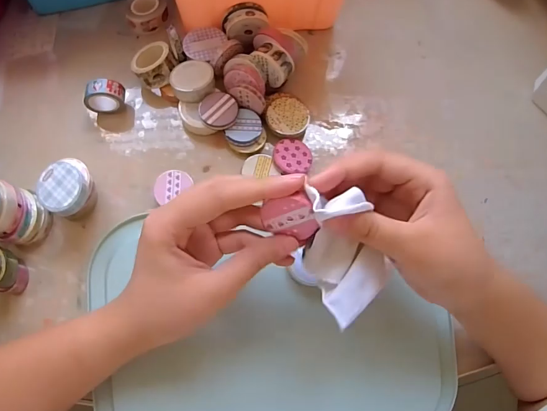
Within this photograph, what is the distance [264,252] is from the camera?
22.9 centimetres

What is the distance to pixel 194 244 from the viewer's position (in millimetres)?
245

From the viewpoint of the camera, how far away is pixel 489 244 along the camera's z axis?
34.1 cm

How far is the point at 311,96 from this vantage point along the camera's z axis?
37.0 centimetres

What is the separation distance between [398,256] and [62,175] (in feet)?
0.807

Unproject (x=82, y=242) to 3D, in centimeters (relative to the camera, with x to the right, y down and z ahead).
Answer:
(-16.4, 3.6, 30.3)

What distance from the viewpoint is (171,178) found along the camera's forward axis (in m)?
0.322

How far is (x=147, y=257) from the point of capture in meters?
0.216

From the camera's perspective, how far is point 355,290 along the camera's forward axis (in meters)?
0.222

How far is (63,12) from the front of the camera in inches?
14.75

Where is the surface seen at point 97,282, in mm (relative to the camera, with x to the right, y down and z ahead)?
(-146, 69, 295)

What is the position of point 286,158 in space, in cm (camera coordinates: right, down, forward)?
(1.1, -4.0, 33.1)

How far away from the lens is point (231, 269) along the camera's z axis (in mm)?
221
